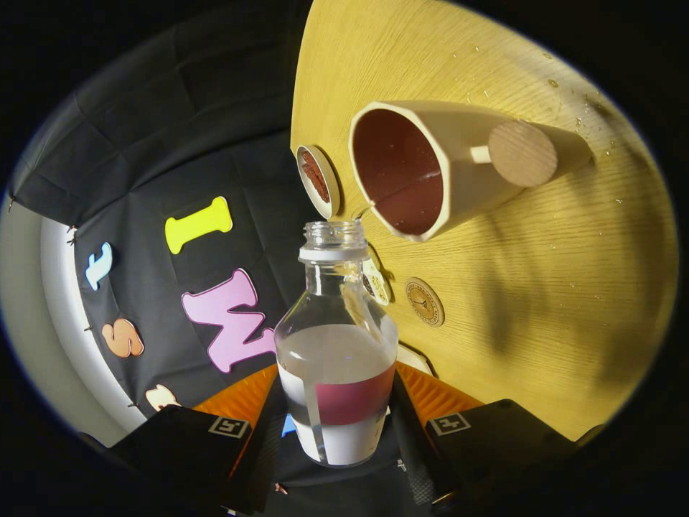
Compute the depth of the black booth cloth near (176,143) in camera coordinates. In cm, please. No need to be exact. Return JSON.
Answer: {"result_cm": 68}
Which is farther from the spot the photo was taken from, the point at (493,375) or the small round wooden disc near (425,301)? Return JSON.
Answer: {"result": "small round wooden disc near (425,301)"}
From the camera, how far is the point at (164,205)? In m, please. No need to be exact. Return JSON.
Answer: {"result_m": 0.75}
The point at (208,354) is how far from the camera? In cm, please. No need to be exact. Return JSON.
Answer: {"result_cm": 68}
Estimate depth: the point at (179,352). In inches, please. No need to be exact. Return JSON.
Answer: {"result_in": 26}
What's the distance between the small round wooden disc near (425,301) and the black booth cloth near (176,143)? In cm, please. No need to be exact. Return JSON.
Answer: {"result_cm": 110}
